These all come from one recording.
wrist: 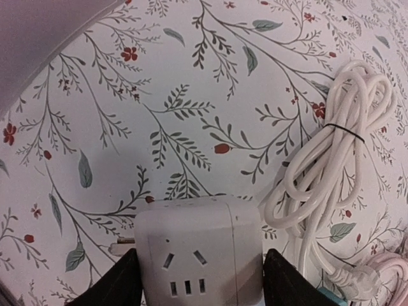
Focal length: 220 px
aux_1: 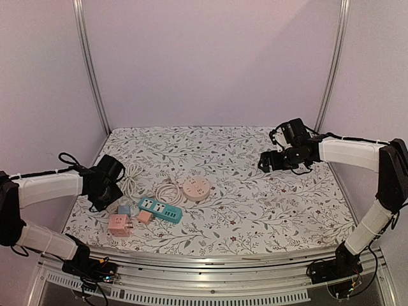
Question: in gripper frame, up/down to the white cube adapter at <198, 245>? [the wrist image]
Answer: Up by 1.8 cm.

